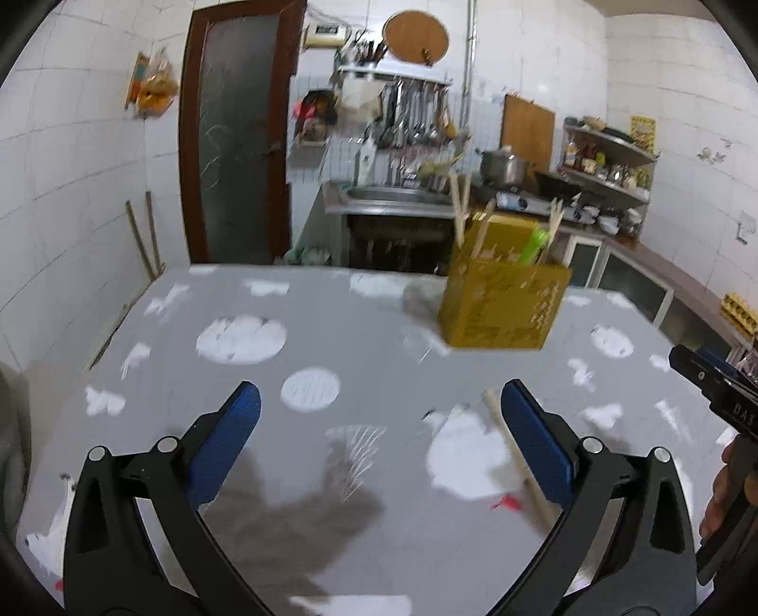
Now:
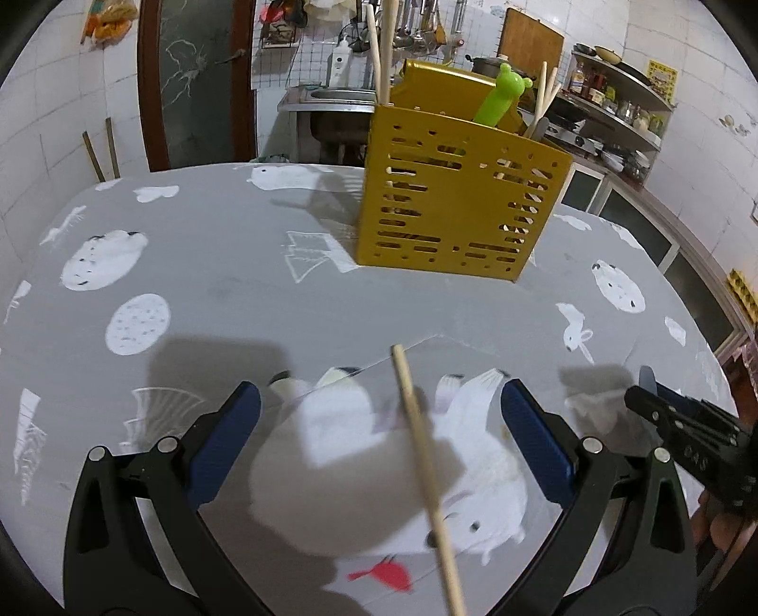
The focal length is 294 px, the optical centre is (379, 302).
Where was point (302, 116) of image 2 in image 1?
[344, 217]
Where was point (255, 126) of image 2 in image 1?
[290, 218]
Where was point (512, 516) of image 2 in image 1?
hidden
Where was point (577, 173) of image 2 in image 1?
[577, 246]
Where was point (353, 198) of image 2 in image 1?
[433, 304]
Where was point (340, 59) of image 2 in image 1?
[367, 158]
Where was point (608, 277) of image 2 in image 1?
[603, 336]
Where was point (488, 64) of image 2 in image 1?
[495, 157]
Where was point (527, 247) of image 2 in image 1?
[546, 328]
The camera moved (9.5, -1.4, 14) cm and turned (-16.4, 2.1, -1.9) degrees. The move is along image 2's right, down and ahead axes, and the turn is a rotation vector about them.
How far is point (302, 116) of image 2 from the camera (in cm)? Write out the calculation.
Match in image 1: (344, 217)
Lens distortion: too large to triangulate
Depth ≈ 75.0 cm
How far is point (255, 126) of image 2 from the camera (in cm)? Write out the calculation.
Match in image 1: (290, 218)
Lens distortion: too large to triangulate
Depth ≈ 115.9 cm
